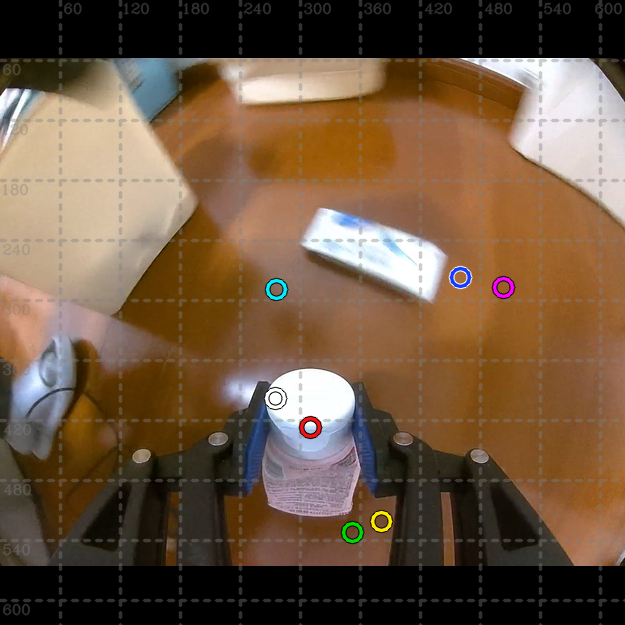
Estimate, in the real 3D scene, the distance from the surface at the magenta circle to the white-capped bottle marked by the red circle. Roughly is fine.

23cm

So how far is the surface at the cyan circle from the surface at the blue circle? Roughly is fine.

17cm

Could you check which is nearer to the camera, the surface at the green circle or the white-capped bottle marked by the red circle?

The white-capped bottle marked by the red circle

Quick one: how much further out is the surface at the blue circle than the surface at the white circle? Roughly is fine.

11cm

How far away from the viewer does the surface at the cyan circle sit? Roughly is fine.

23cm

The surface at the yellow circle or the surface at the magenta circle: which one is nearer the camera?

The surface at the yellow circle

